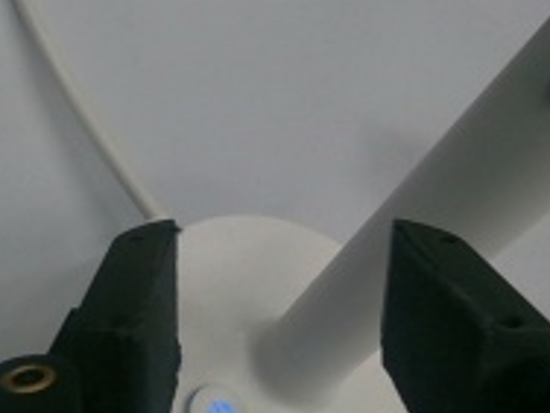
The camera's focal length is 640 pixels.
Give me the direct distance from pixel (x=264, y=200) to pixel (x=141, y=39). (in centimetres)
9.2cm

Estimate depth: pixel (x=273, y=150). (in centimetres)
26.6cm

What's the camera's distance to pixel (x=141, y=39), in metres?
0.274m

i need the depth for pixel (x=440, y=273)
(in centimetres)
8.3cm

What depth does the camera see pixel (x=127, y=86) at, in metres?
0.253m

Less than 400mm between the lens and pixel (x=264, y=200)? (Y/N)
Y

